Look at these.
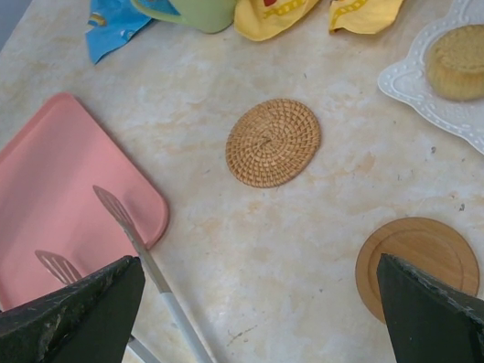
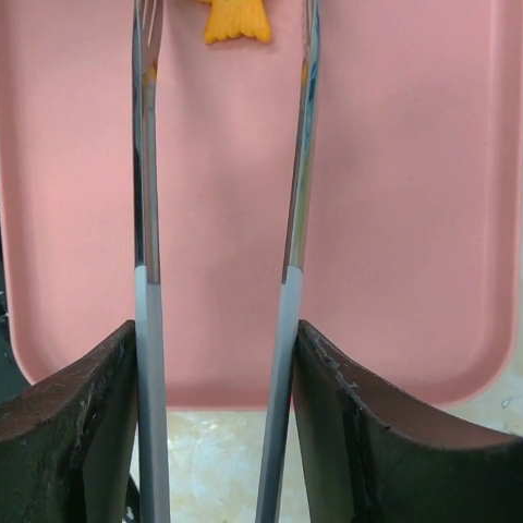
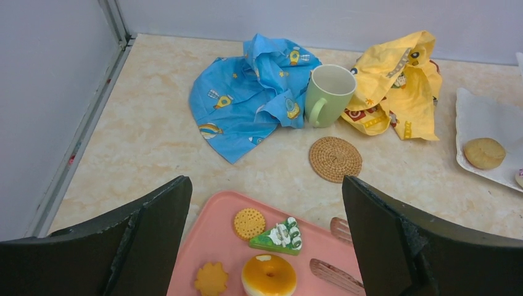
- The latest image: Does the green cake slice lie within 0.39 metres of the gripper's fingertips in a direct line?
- yep
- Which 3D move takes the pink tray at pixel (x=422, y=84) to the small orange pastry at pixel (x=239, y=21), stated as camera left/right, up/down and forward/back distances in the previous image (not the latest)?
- 0.077 metres left, 0.024 metres up and 0.005 metres back
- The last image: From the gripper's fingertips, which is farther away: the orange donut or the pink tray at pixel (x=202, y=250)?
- the pink tray
